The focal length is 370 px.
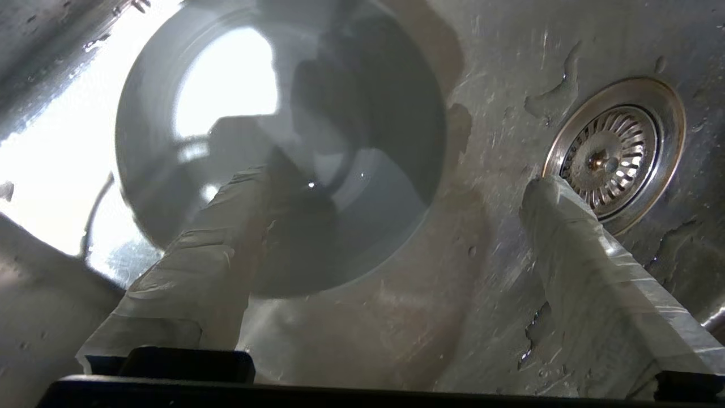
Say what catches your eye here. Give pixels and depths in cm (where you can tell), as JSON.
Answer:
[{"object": "bowl", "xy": [368, 113]}, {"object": "round drain strainer", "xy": [614, 153], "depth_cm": 24.8}]

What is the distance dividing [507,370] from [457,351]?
6.0 centimetres

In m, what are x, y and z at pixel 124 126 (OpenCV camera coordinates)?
(-0.099, -0.033, 0.149)

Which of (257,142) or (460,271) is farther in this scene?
(460,271)

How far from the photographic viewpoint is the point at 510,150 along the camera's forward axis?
0.213 m

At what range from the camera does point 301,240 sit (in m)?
0.199

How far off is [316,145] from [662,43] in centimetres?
21.4

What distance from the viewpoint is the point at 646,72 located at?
0.220m

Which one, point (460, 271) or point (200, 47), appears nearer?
point (200, 47)

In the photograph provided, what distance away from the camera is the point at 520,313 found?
0.271 m

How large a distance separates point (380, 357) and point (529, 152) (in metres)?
0.162

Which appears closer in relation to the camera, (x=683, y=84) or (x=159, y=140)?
(x=159, y=140)

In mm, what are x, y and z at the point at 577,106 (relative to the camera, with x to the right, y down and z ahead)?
(126, -59, 215)

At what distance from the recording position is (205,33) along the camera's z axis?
0.150 meters

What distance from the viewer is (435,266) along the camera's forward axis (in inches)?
9.04

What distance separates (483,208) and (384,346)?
110 millimetres

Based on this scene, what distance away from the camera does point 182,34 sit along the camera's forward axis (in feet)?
0.483

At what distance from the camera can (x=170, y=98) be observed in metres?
0.153
